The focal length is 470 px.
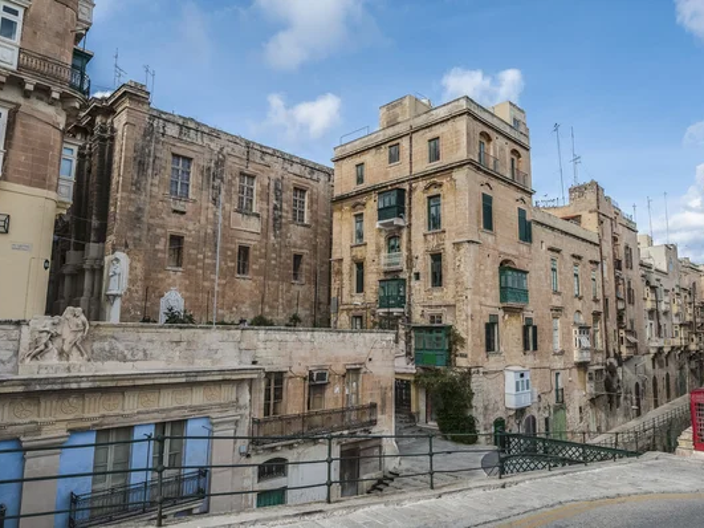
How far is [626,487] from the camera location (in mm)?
8667

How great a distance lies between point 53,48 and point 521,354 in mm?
24062

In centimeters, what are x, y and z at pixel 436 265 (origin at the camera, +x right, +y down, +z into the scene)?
(435, 10, 2388)

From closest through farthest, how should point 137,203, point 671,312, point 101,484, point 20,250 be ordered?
point 101,484 < point 20,250 < point 137,203 < point 671,312

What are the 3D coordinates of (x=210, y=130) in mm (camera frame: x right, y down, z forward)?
(-7299, -6864, 24153)

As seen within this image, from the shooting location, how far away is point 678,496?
8386 millimetres

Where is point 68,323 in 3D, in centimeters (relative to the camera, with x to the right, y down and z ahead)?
(-631, 131, 1046)

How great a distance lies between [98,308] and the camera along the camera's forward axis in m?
20.8

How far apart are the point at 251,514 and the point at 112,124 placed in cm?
2193

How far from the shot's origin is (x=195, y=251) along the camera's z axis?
75.3ft

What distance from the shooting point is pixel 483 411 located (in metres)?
21.8

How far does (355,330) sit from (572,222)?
77.0ft

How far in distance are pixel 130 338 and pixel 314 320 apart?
16871 mm

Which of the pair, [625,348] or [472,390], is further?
[625,348]

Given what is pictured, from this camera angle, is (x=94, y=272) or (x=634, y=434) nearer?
(x=94, y=272)

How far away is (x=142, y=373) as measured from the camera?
1114 centimetres

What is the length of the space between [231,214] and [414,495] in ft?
65.4

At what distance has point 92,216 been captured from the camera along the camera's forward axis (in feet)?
72.1

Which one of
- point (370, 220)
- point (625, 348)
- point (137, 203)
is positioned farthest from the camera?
point (625, 348)

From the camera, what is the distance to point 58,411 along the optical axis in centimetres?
1022

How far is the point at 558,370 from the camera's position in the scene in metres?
27.8

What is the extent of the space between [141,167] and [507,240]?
1859 cm

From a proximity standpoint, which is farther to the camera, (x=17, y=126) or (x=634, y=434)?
(x=634, y=434)
